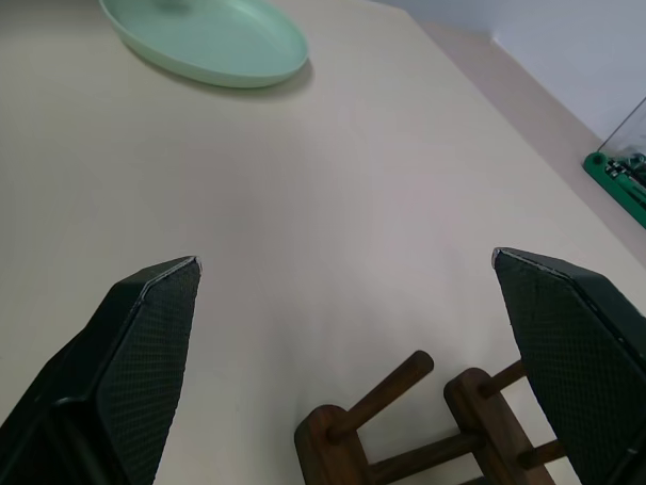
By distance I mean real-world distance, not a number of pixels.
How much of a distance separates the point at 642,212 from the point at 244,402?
525mm

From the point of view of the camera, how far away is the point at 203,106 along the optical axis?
1.074ft

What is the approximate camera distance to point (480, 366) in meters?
0.267

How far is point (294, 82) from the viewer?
0.402 m

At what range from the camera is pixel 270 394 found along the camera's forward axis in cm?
20.8

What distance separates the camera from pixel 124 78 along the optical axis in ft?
1.026

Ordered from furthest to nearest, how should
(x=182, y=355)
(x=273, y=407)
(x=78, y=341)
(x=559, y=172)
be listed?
(x=559, y=172), (x=273, y=407), (x=182, y=355), (x=78, y=341)

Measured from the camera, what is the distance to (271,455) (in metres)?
0.191

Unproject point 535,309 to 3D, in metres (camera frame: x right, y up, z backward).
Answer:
(0.043, -0.013, -0.085)

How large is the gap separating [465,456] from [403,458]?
0.039 m

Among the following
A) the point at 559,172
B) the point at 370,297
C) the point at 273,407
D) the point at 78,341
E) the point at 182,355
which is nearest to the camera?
the point at 78,341

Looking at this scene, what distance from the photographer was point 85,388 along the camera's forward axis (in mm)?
55

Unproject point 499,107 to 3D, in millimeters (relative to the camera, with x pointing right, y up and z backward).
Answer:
(240, 185, -577)

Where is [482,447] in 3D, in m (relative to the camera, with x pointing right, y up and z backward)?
(0.083, -0.107, -0.222)

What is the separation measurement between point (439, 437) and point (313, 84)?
329 millimetres

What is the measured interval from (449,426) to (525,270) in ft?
0.568

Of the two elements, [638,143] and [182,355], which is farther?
[638,143]

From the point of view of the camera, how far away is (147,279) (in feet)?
0.248

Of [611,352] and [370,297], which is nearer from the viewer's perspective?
[611,352]

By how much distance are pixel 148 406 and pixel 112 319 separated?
0.055ft

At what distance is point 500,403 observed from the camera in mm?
233

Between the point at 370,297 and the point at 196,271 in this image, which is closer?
the point at 196,271

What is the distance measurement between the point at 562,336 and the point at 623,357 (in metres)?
0.014
